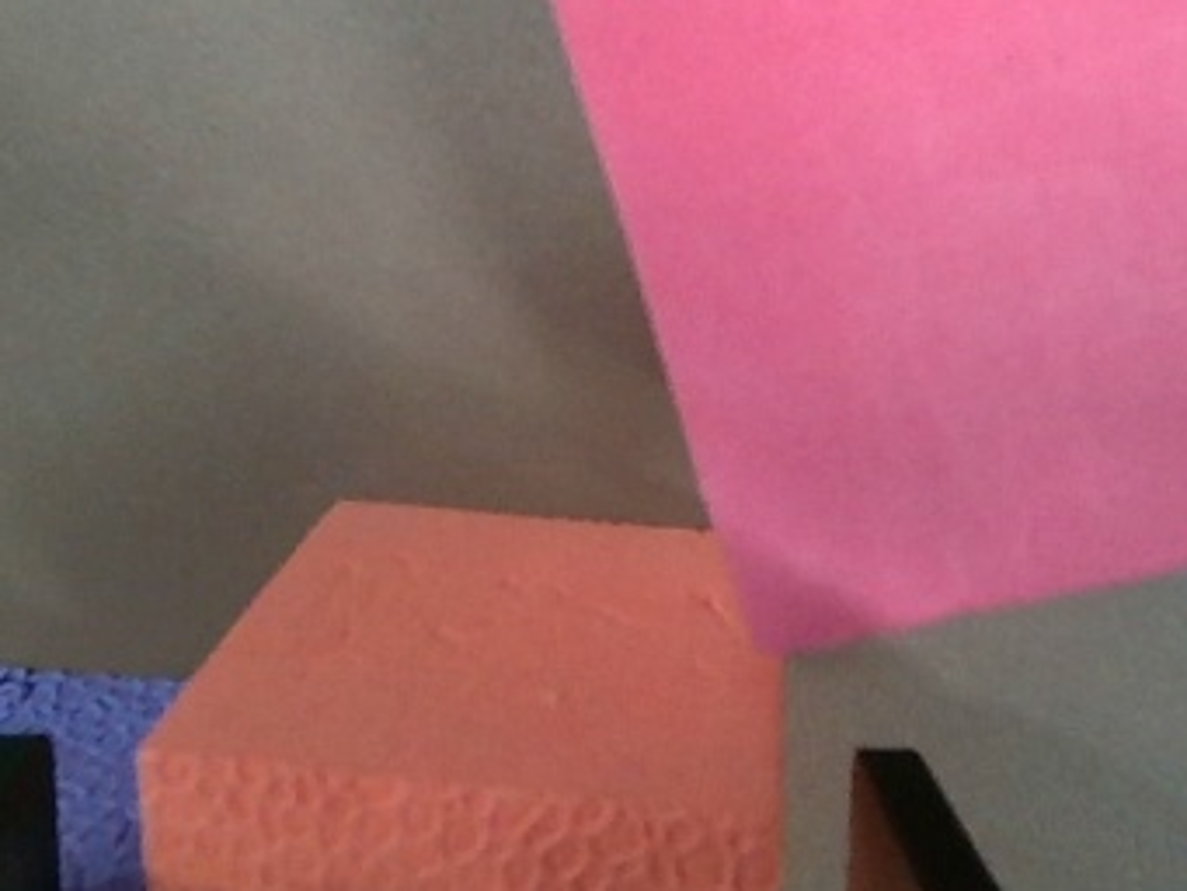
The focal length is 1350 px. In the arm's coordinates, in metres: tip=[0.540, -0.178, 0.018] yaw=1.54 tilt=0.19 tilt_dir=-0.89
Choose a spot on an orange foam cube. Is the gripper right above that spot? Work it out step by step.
Orange foam cube: at (457, 850)
Where the gripper would land: (455, 817)
Gap right in the picture ≈ 0.008 m
Gap up in the picture ≈ 0.022 m (as if seen from straight overhead; perspective puts the point's pixel below the landing spot)
Picture right, in the arm's axes = (cos(yaw), sin(yaw)) = (cos(1.54), sin(1.54)) = (0.031, 1.000)
Picture up, in the arm's axes = (-sin(yaw), cos(yaw)) = (-1.000, 0.031)
Move = gap right * picture right + gap up * picture up = 0.008 * (0.031, 1.000) + 0.022 * (-1.000, 0.031) = (-0.022, 0.009) m
Target = tip + move = (0.540, -0.178) + (-0.022, 0.009) = (0.518, -0.169) m
Distance to move = sqrt((-0.022)^2 + 0.009^2) = 0.024 m
Lined up (within 0.02 m)? 0.024 >= 0.02, so no
